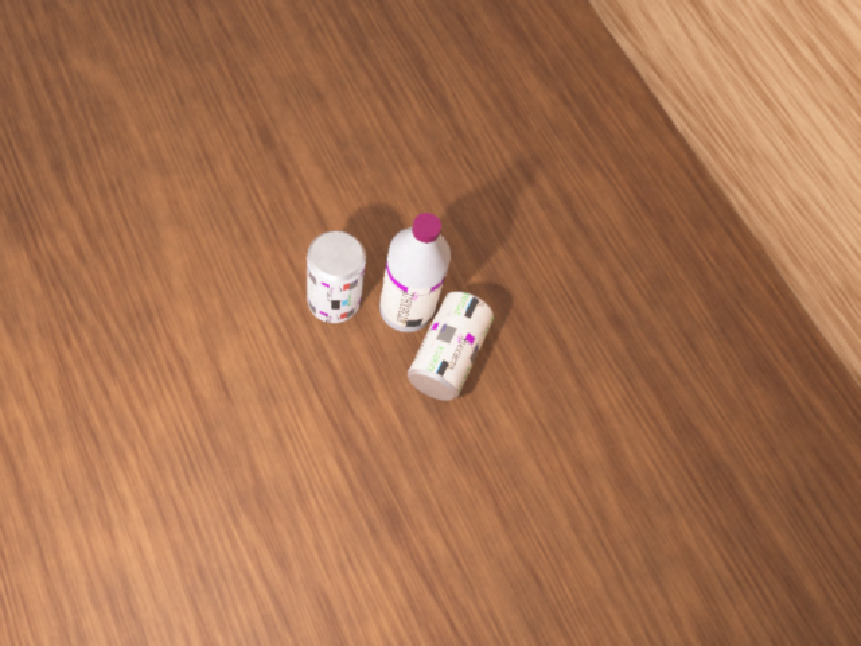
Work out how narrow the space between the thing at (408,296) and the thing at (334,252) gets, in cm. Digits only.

2.5

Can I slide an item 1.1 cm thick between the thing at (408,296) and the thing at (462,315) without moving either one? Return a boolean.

false

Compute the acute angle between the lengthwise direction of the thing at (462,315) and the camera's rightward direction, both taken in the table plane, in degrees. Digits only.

66

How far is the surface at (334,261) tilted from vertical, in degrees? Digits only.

90

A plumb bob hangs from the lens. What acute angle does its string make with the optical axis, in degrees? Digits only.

26

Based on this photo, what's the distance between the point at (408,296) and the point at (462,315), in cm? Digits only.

7.6

